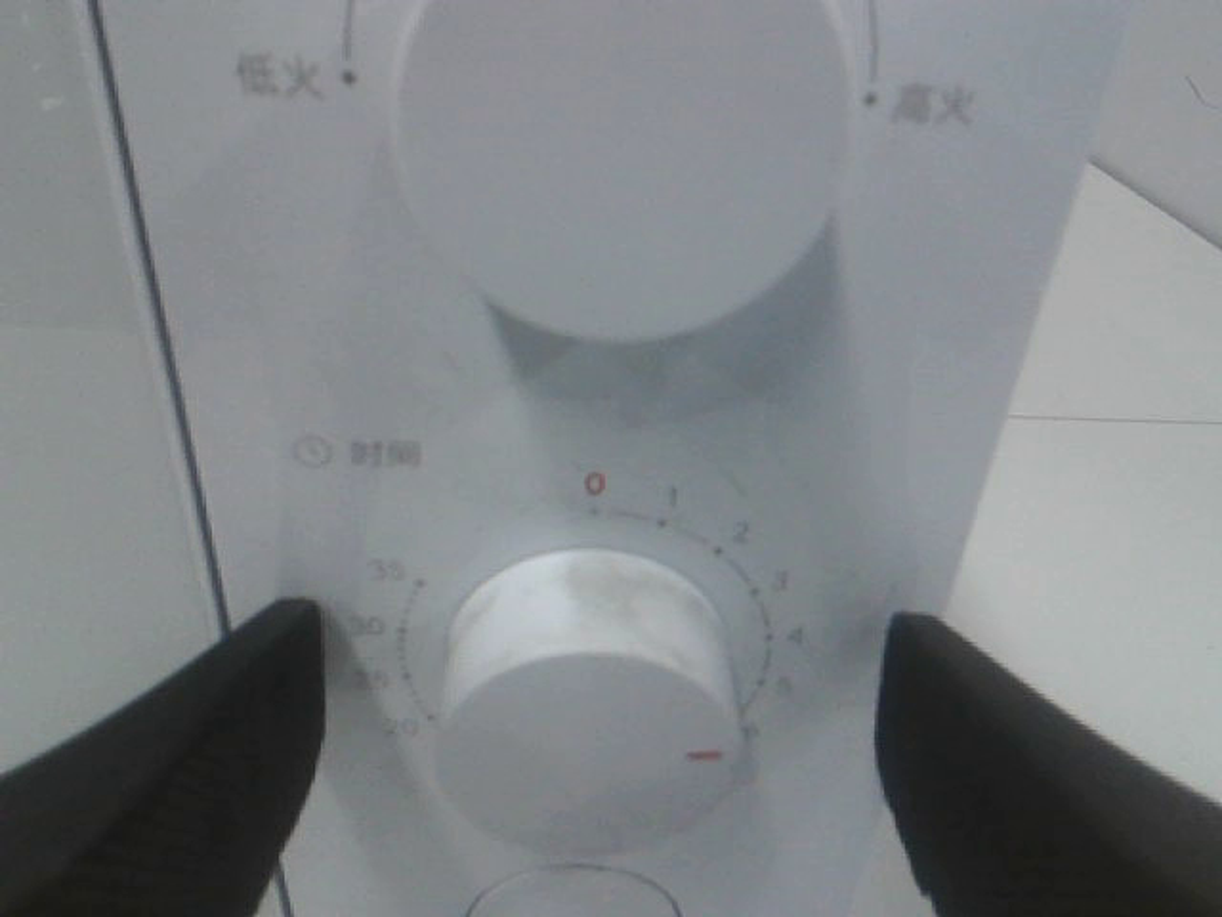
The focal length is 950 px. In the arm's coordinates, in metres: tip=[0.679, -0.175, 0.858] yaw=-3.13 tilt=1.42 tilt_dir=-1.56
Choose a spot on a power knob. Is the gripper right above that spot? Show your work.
Power knob: at (621, 153)
Spot straight below the gripper: (613, 672)
Offset right in the picture ≈ 0.000 m
Offset up in the picture ≈ -0.014 m (measured parallel to the ground, though from here the point appears above the landing spot)
Picture right, in the arm's axes = (cos(yaw), sin(yaw)) = (cos(-3.13), sin(-3.13)) = (-1.000, -0.012)
Picture up, in the arm's axes = (-sin(yaw), cos(yaw)) = (0.012, -1.000)
Move = offset right × picture right + offset up × picture up = 0.000 × (-1.000, -0.012) + (-0.014) × (0.012, -1.000) = (0.000, 0.014) m
Goal = tip + move = (0.679, -0.175) + (0.000, 0.014) = (0.679, -0.161) m
Distance to move = √(0.000² + 0.014²) = 0.014 m
Lined up (within 0.02 m)? 0.014 < 0.02, so yes
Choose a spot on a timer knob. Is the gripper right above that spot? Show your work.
Timer knob: at (583, 688)
Spot straight below the gripper: (613, 672)
Offset right in the picture ≈ -0.003 m
Offset up in the picture ≈ -0.013 m
Picture right, in the arm's axes = (cos(yaw), sin(yaw)) = (cos(-3.13), sin(-3.13)) = (-1.000, -0.012)
Picture up, in the arm's axes = (-sin(yaw), cos(yaw)) = (0.012, -1.000)
Move = offset right × picture right + offset up × picture up = -0.003 × (-1.000, -0.012) + (-0.013) × (0.012, -1.000) = (0.003, 0.013) m
Goal = tip + move = (0.679, -0.175) + (0.003, 0.013) = (0.682, -0.162) m
Distance to move = √(0.003² + 0.013²) = 0.013 m
Lined up (within 0.02 m)? 0.013 < 0.02, so yes
